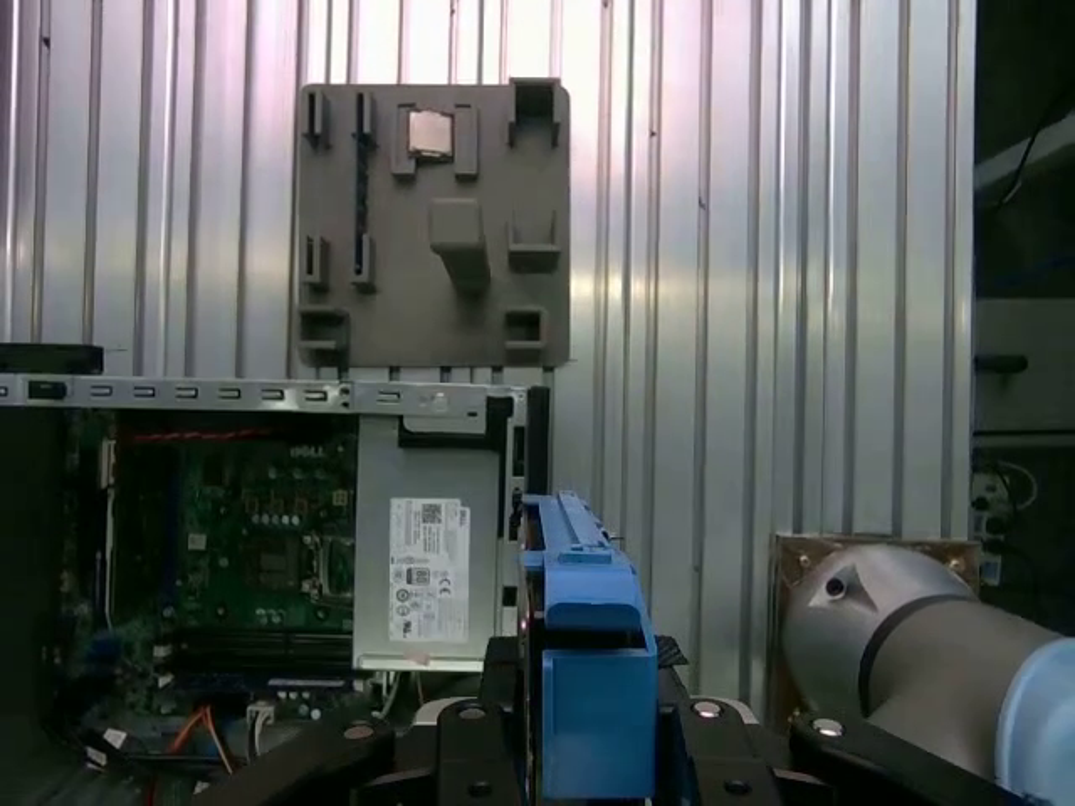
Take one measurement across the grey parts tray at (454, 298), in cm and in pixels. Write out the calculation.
True span ≈ 21.6 cm
Edges: (431, 87), (434, 365)
Span in pixels = √((434 - 431)² + (365 - 87)²) = 278 px
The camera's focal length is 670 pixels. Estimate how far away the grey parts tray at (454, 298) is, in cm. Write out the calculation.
Distance = focal length × true span / span in pixels = 670 × 21.6 / 278 = 52.1 cm
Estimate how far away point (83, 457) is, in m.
0.492
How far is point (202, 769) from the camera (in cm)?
44.2
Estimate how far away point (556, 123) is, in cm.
49.0
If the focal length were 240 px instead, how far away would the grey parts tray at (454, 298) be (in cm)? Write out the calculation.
Distance = focal length × true span / span in pixels = 240 × 21.6 / 278 = 18.6 cm
